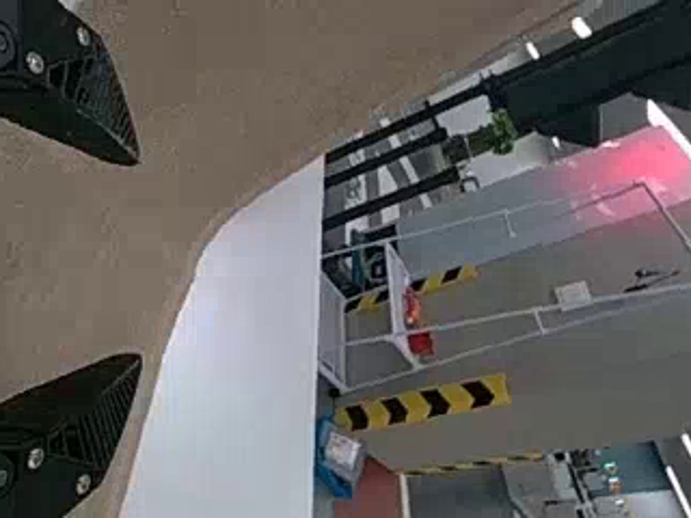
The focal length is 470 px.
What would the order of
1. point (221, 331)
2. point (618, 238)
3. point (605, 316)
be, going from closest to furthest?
point (221, 331) → point (605, 316) → point (618, 238)

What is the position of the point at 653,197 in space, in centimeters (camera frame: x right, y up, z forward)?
(126.4, 25.5, 200.3)

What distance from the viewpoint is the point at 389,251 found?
224.1 centimetres

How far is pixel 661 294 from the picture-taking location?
5.934 feet

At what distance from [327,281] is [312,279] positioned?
1.942m

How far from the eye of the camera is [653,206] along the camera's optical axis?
217.1cm

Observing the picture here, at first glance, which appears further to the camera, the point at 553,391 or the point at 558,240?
the point at 558,240

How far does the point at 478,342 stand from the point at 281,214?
1.769 meters

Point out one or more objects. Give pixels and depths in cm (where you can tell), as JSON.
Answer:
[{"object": "blue bin", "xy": [340, 458], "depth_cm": 195.5}, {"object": "towel", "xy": [57, 249]}]

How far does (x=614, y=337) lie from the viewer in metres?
1.880

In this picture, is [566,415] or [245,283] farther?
[566,415]

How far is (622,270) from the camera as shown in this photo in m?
2.041

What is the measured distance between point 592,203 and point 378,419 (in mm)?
1406

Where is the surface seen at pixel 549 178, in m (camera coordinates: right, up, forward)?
(1.073, 0.429, 2.543)

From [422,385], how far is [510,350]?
40.9cm

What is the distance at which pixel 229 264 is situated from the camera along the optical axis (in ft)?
1.345

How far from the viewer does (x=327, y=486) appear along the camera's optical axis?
2032 millimetres

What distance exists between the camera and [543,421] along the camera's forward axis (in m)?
2.148
